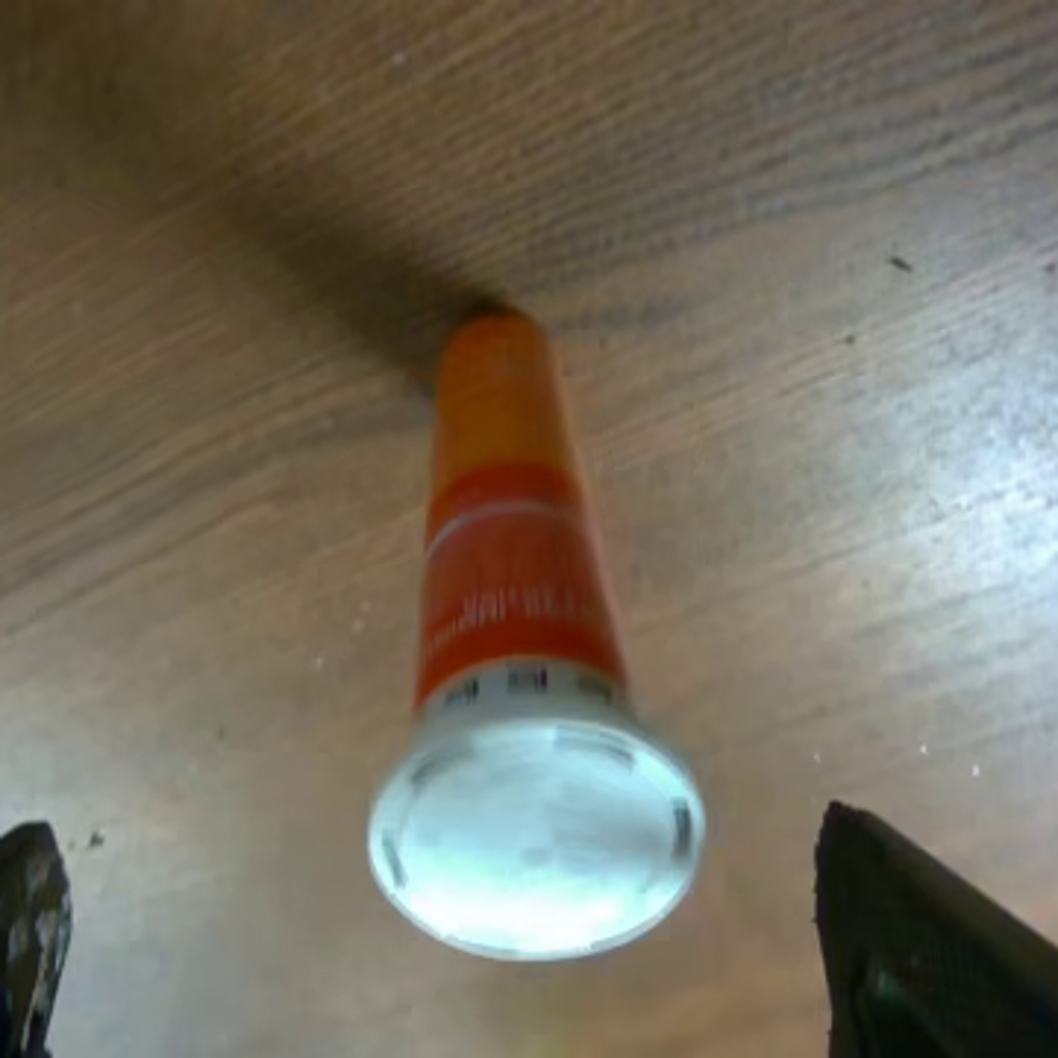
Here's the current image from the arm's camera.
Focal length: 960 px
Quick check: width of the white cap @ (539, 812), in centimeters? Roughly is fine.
3
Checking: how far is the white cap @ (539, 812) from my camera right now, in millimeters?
92
